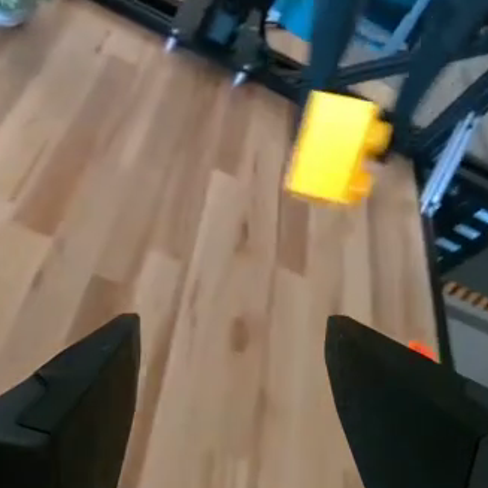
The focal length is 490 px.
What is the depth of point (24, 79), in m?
0.532
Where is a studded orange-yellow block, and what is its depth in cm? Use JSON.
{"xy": [345, 132], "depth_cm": 16.4}
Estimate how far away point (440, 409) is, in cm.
6.5
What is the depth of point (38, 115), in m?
0.513
